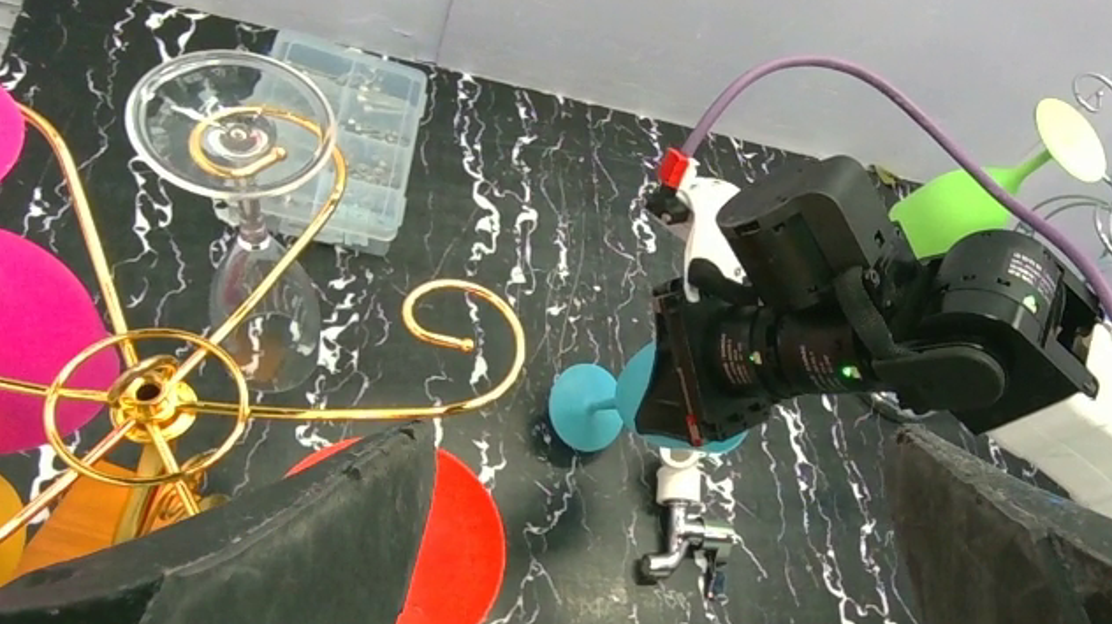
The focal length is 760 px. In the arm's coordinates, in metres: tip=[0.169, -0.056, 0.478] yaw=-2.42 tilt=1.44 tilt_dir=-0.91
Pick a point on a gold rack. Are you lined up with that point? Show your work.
Gold rack: at (148, 385)
Where the gripper would land if lowered vertically: (497, 583)
Gap right in the image ≈ -0.116 m
Gap up in the image ≈ 0.056 m
Image right, in the arm's axes = (cos(yaw), sin(yaw)) = (cos(-2.42), sin(-2.42)) = (-0.751, -0.661)
Image up, in the arm's axes = (-sin(yaw), cos(yaw)) = (0.661, -0.751)
Move = gap right × image right + gap up × image up = -0.116 × (-0.751, -0.661) + 0.056 × (0.661, -0.751) = (0.124, 0.035) m
Goal = tip + move = (0.169, -0.056) + (0.124, 0.035) = (0.293, -0.021) m
Distance to move = √(0.124² + 0.035²) = 0.129 m
Lined up (within 0.02 m)? 0.129 ≥ 0.02, so no
